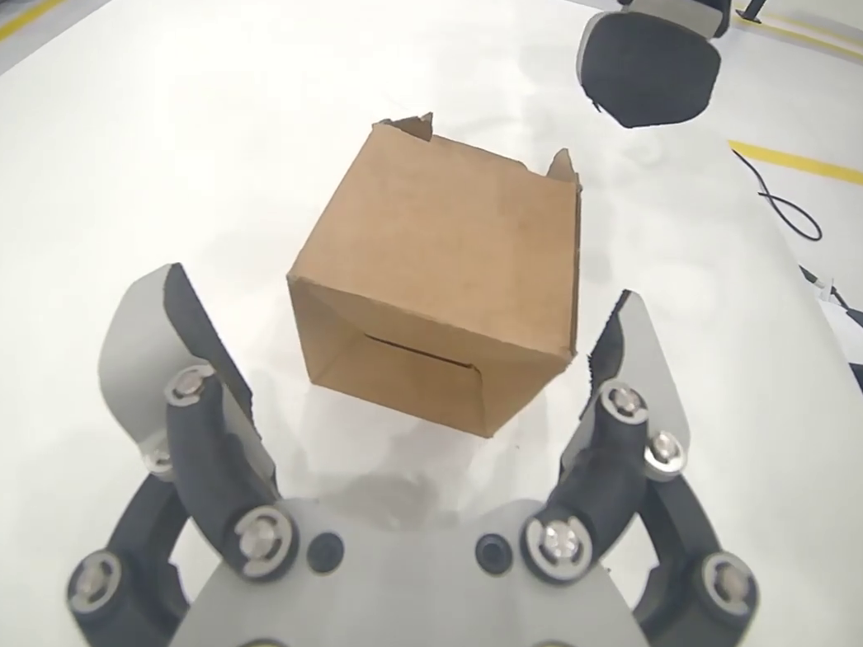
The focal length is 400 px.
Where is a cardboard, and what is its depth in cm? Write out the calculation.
Position in the image: (433, 282)
Edge pixels: (309, 236), (576, 307)
Apparent span = sqrt((576 - 309)^2 + (307 - 236)^2) = 276 px
Real span ≈ 7.9 cm
Distance from the camera = focal length * real span / apparent span = 400 * 7.9 / 276 = 11.4 cm
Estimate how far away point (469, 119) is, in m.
0.308
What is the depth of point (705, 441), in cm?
17.8
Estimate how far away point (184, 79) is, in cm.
29.1
